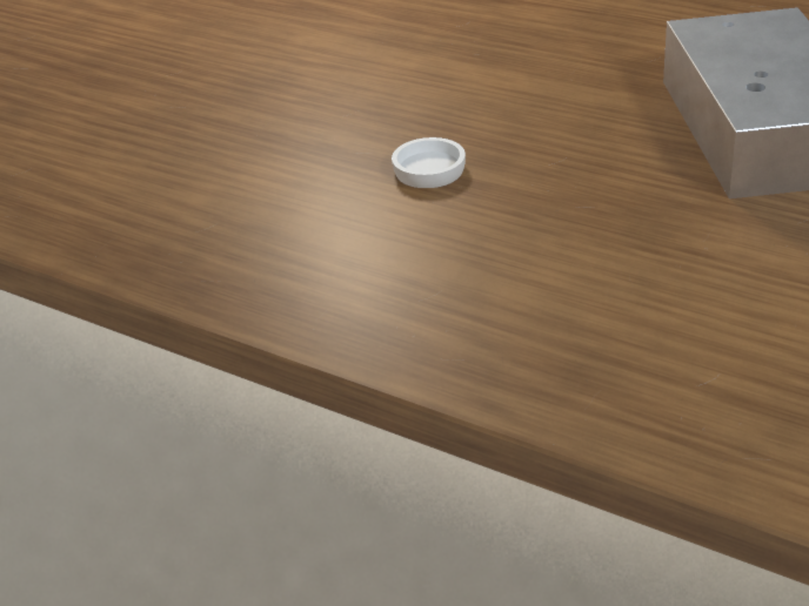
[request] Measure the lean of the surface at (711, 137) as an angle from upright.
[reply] 0 deg.
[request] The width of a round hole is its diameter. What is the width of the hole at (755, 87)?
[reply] 13 millimeters.
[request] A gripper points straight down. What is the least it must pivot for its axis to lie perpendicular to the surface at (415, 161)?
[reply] 1 deg.
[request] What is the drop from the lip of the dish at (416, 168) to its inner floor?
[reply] 9 millimeters.
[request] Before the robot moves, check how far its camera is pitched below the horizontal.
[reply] 37 deg.
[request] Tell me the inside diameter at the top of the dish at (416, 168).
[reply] 45 millimeters.
